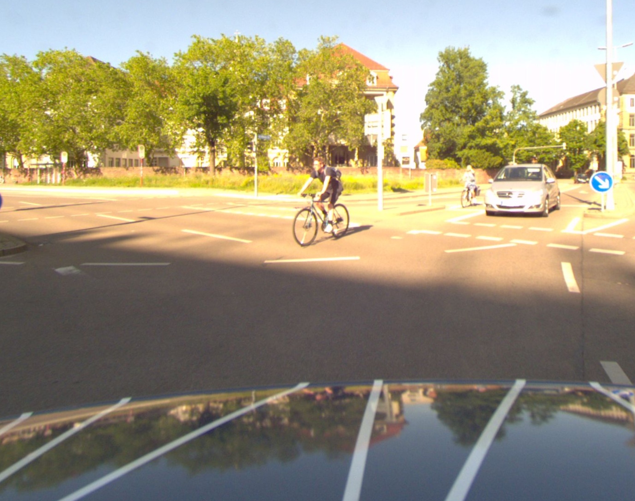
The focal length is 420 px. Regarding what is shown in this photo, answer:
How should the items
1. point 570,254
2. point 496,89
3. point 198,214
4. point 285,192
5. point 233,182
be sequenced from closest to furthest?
point 570,254, point 198,214, point 285,192, point 233,182, point 496,89

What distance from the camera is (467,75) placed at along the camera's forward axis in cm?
6108

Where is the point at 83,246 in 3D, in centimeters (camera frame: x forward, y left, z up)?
(1017, 496, 19)

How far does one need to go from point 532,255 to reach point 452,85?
2443 inches

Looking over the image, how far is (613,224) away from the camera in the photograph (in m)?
10.3

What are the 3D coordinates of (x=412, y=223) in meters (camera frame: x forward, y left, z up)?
(11.52, -2.69, 0.73)

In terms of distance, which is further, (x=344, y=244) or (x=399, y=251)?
(x=344, y=244)

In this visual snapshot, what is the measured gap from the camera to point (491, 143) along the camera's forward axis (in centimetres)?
5638

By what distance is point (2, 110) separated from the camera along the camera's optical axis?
2259 inches

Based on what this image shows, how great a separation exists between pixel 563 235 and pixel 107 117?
186 feet

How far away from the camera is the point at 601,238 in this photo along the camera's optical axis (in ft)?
27.3

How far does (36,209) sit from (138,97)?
39.7 meters

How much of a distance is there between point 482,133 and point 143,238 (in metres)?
58.3

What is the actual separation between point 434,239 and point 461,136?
61998mm

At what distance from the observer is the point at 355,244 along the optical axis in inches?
351

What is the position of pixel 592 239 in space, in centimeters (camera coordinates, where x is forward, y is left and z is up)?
(826, -583, 18)

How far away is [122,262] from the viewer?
8.24 metres

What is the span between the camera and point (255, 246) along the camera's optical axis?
904cm

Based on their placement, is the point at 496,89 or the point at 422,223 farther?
the point at 496,89

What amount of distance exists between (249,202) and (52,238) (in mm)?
9955

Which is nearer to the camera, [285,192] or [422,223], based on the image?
[422,223]

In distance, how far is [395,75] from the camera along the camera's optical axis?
64.0 meters

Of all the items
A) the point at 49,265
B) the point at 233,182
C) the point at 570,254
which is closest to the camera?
the point at 570,254
